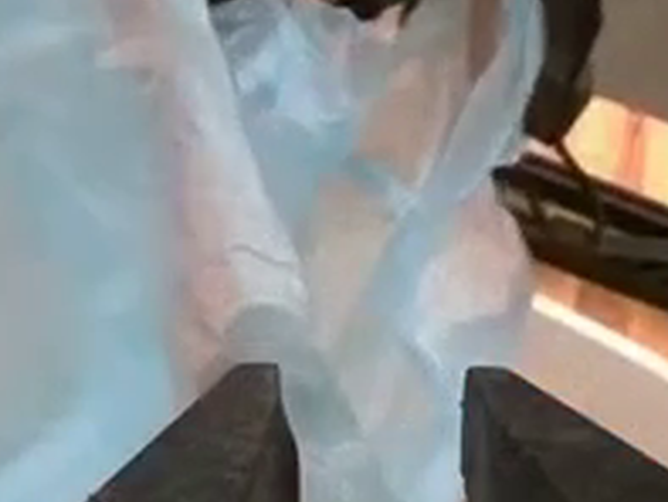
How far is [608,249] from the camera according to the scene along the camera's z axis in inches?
27.43

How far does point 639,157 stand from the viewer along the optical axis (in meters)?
0.784

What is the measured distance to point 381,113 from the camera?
182 mm

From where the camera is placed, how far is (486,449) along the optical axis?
0.098 m

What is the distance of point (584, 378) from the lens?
0.927 ft

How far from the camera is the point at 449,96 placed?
187 millimetres

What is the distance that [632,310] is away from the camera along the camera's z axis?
695 mm
